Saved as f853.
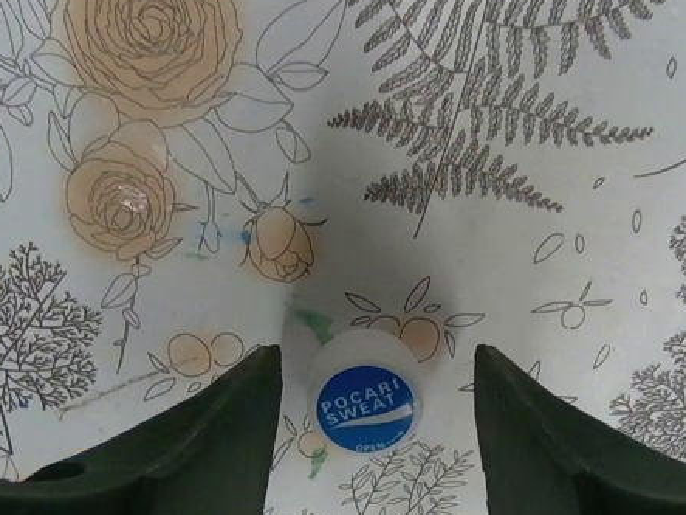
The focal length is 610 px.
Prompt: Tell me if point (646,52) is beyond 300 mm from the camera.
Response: no

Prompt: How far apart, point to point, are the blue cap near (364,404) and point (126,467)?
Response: around 80 mm

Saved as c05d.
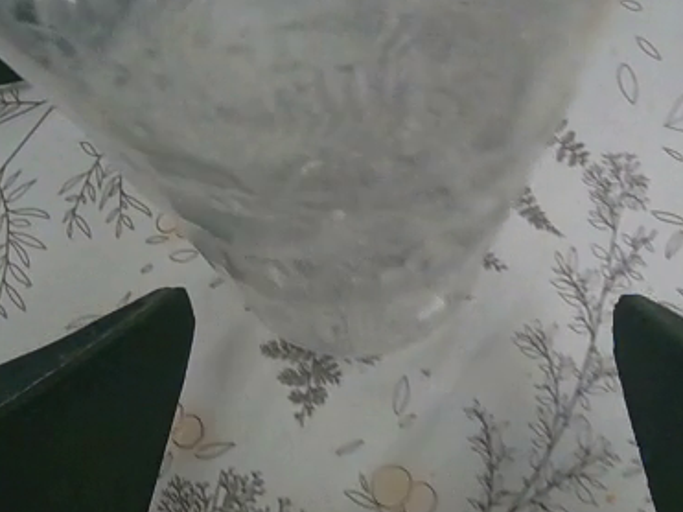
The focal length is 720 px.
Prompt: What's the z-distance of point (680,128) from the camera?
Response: around 195 mm

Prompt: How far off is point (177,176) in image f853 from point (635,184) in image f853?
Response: around 113 mm

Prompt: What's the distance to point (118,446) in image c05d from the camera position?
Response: around 119 mm

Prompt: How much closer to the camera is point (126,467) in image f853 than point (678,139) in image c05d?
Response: 118 mm

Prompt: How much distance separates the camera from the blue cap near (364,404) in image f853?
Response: around 148 mm

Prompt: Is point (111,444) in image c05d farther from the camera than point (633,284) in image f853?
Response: no

